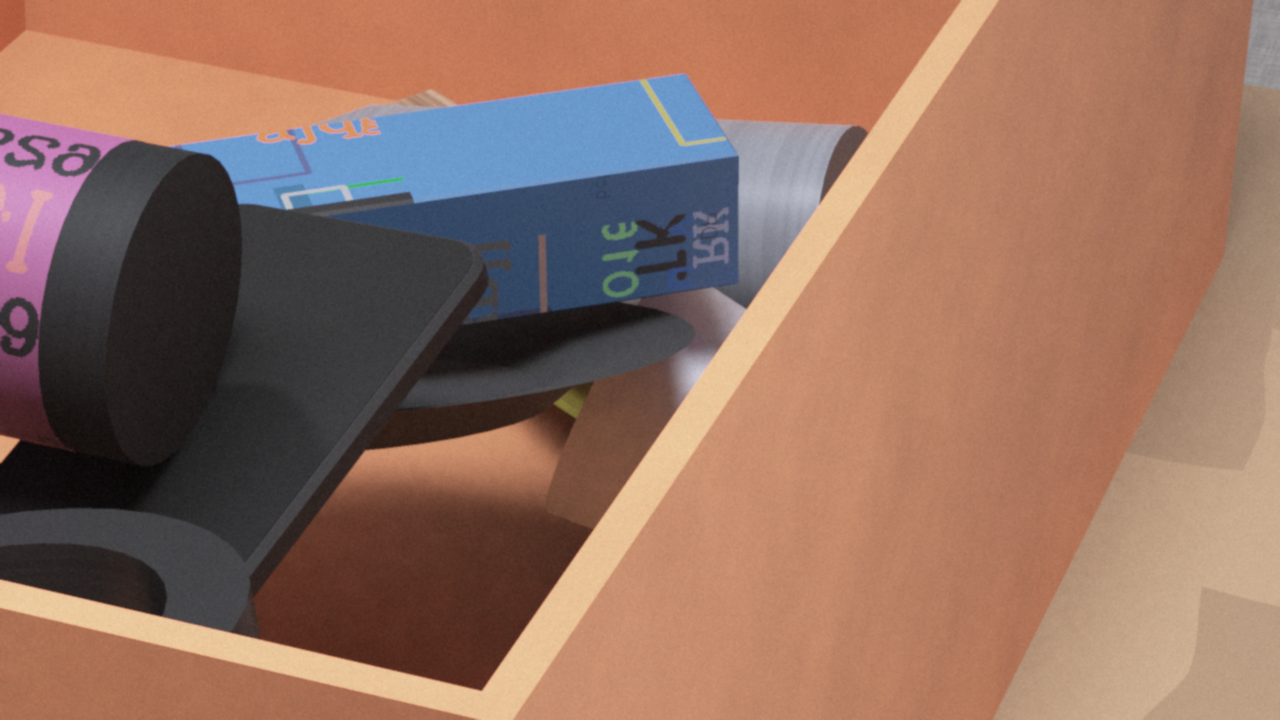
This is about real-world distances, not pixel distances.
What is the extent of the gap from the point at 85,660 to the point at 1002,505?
36.8cm

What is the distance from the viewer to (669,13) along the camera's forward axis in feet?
4.142

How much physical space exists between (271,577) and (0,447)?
9.8 cm

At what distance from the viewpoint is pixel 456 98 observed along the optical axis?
1303mm

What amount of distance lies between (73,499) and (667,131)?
19.3cm

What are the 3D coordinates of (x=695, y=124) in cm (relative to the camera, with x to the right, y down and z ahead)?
(1.3, -5.6, 99.8)

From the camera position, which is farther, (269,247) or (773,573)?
(269,247)

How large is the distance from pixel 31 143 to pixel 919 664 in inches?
9.14

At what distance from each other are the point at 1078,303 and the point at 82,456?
27.3cm

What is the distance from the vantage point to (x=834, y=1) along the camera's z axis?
4.073 ft

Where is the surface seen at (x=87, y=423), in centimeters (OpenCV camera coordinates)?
(-11.2, 1.3, 84.5)

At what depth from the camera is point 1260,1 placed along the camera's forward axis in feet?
9.709

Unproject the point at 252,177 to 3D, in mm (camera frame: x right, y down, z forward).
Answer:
(-91, -43, 977)

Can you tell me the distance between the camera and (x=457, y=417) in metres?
0.932

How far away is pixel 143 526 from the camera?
823 millimetres

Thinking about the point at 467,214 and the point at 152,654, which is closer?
the point at 152,654

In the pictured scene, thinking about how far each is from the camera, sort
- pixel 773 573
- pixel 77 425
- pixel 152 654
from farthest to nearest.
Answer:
pixel 77 425, pixel 773 573, pixel 152 654

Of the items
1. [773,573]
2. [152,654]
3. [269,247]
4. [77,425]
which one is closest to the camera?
[152,654]

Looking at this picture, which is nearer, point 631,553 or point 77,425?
point 631,553

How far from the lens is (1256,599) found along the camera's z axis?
1083 millimetres

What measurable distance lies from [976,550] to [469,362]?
13.6 centimetres

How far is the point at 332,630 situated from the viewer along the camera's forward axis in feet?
3.452

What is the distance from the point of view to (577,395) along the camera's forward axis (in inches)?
44.50
